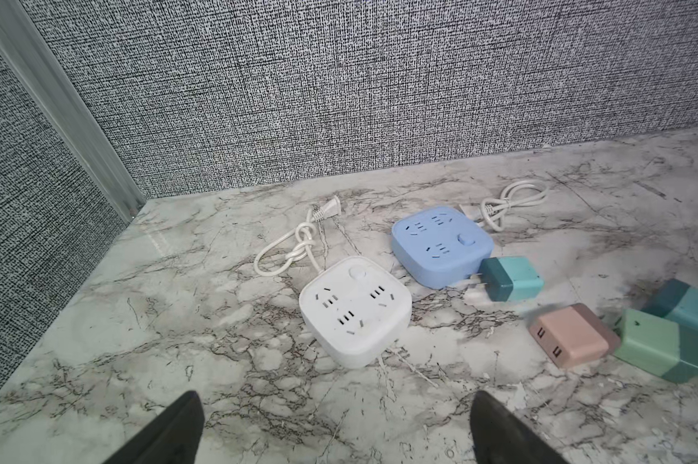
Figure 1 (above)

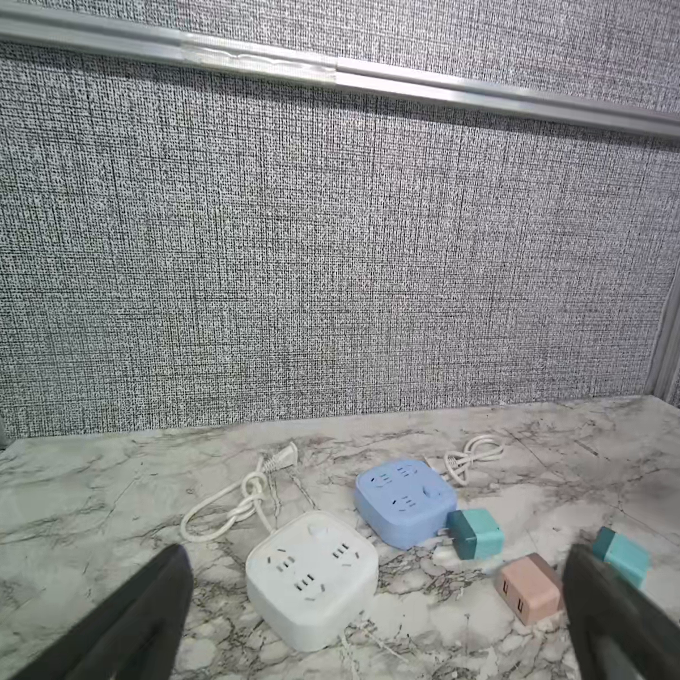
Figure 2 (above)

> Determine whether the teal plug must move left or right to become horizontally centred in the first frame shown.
Left.
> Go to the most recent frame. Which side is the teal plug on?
Right.
